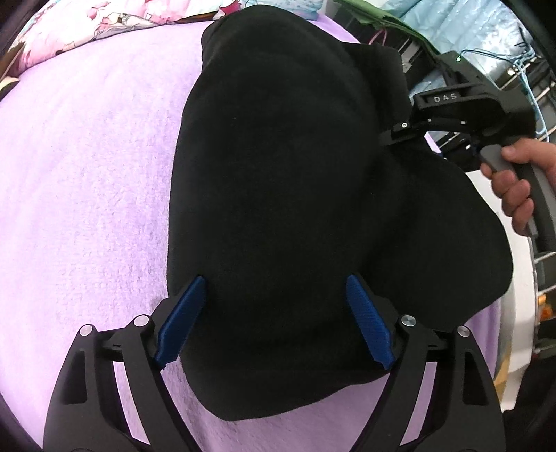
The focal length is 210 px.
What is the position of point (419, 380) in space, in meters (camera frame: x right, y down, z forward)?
(0.042, 0.045, 0.039)

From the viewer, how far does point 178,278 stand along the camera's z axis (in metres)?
0.113

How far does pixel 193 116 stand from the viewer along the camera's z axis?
0.400ft

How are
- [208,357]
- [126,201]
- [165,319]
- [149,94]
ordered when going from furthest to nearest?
[149,94], [126,201], [208,357], [165,319]

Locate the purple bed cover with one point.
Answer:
(87, 174)

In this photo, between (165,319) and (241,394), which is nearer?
(165,319)

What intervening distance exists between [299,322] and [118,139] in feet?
0.778

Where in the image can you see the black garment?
(278, 209)

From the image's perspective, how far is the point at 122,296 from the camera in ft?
0.414

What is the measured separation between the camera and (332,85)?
133 millimetres

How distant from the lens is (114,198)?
0.148 metres

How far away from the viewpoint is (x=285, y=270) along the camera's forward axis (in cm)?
11.6

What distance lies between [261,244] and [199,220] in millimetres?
38

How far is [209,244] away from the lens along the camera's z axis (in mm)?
113

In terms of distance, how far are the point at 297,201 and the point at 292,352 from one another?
0.301 feet

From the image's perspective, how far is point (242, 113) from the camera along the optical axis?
0.393ft

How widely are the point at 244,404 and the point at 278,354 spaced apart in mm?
52

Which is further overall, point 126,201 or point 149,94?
point 149,94

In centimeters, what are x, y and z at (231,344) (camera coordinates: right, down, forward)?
(-2.6, 7.0, 11.1)
